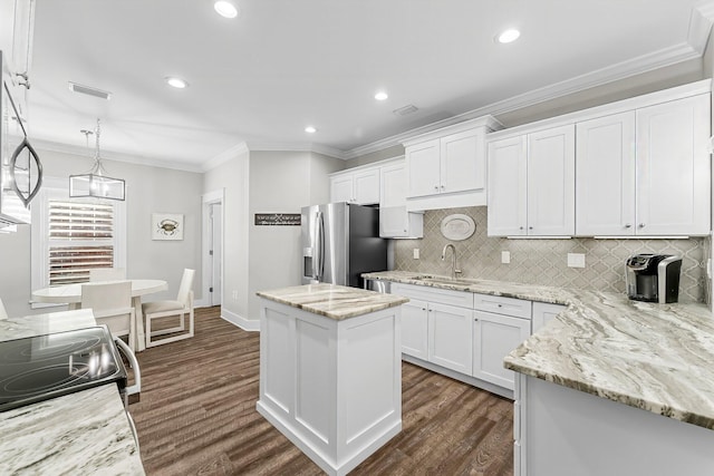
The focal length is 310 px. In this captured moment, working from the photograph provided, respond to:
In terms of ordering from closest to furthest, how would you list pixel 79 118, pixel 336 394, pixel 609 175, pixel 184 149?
pixel 336 394 < pixel 609 175 < pixel 79 118 < pixel 184 149

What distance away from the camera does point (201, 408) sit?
2.39m

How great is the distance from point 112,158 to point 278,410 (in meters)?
5.03

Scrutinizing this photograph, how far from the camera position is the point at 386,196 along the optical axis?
383 centimetres

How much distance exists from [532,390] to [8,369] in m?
1.81

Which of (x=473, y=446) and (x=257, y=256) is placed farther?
(x=257, y=256)

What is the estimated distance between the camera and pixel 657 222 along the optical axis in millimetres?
2092

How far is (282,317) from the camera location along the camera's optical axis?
2.07 metres

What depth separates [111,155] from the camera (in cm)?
489

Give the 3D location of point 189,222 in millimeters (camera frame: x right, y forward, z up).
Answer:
(-3123, 5707, 291)

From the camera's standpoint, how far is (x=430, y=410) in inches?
92.5

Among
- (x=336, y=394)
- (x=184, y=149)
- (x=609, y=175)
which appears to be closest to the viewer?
(x=336, y=394)

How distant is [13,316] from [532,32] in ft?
21.6

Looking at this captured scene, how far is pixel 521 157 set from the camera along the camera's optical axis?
2674mm

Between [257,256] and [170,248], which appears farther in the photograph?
[170,248]

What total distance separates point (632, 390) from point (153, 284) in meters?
4.54

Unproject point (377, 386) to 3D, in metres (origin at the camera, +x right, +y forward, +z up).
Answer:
(0.13, 1.95, -0.94)

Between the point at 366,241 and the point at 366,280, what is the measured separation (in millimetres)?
513

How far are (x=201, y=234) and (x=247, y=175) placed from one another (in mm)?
2079

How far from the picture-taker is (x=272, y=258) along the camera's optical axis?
4488 millimetres

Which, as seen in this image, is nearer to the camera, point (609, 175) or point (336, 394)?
point (336, 394)

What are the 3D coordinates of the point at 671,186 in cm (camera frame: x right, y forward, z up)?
(211, 206, 34)

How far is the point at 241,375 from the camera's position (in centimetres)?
298
